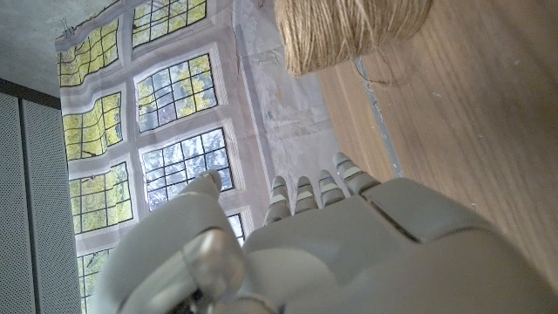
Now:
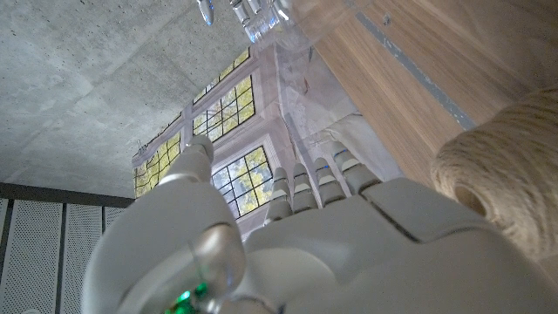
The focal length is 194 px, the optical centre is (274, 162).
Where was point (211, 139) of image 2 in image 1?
[154, 35]
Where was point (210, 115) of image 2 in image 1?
[155, 7]
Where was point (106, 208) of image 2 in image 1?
[25, 103]
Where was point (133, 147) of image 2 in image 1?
[58, 30]
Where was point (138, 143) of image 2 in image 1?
[63, 23]
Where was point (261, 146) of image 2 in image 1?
[206, 54]
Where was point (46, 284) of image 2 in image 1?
out of view
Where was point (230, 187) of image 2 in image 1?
[169, 89]
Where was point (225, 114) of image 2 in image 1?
[172, 10]
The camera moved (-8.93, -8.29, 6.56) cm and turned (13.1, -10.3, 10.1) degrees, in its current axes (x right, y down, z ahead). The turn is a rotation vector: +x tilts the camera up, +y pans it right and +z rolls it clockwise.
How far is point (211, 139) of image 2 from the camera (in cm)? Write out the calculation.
In image 1: (154, 35)
Lens distortion: small, but non-square pixels can throw off triangulation
Depth by eye ≈ 71.5 cm
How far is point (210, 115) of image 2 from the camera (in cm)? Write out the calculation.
In image 1: (155, 7)
Lens distortion: small, but non-square pixels can throw off triangulation
Depth by eye ≈ 75.8 cm
